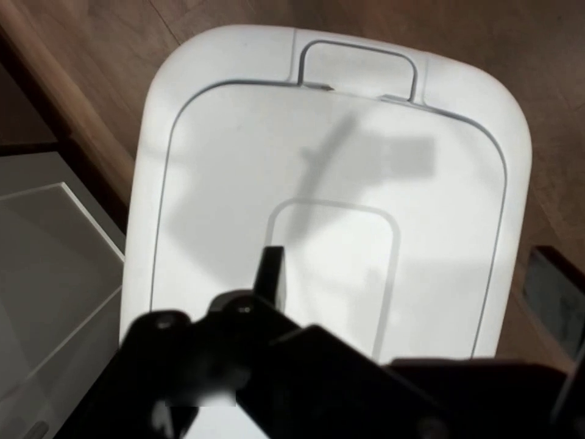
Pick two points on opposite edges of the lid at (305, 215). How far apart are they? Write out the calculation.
Actual size: about 26.0 cm
Opposite edges: (163, 189), (493, 250)
Size in the image = sqrt((493 - 163)^2 + (250 - 189)^2) = 336 px
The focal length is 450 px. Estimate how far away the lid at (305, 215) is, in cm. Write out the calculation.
Depth = focal length * actual size / size in the image = 450 * 26.0 / 336 = 34.8 cm
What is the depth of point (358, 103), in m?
0.332
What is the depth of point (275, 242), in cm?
34.3
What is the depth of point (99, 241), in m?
0.708
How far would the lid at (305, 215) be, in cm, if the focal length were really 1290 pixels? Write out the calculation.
Depth = focal length * actual size / size in the image = 1290 * 26.0 / 336 = 99.8 cm
